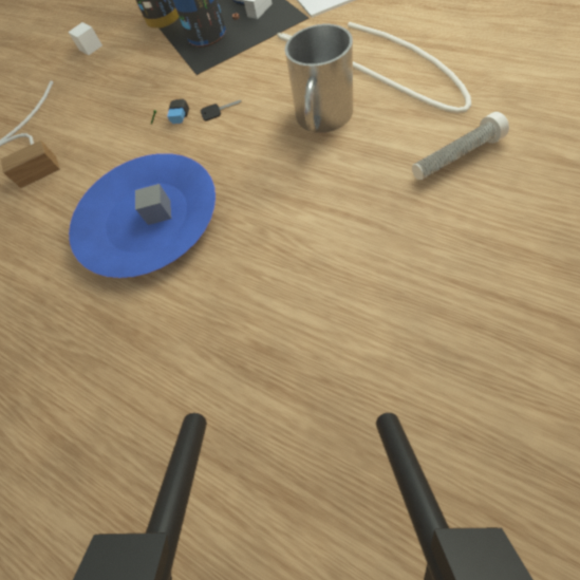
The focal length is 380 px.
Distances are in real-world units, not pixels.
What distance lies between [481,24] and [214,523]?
0.701 meters

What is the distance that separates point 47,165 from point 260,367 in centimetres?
43.1

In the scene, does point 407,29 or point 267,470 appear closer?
point 267,470

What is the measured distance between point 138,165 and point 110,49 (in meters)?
0.332

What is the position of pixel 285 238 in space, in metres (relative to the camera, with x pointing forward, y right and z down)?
(0.431, -0.005, -0.058)

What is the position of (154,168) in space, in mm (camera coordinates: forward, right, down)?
(500, -177, -159)

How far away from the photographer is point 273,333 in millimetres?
381

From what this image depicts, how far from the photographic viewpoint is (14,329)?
17.04 inches

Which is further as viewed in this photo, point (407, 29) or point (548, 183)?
point (407, 29)

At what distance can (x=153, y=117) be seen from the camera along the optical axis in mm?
562

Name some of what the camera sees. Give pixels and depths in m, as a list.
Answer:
- bolt [463,146]: 0.423 m
- cube [152,204]: 0.440 m
- key [216,110]: 0.547 m
- block [30,164]: 0.521 m
- plug [178,111]: 0.540 m
- plate [126,234]: 0.466 m

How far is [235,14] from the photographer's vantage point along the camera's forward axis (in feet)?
2.135

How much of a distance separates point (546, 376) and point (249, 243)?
0.313 metres

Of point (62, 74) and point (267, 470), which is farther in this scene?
point (62, 74)

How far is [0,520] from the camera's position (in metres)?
0.340

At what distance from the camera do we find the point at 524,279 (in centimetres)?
36.6

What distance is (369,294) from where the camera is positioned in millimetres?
384

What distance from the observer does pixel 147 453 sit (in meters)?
0.347
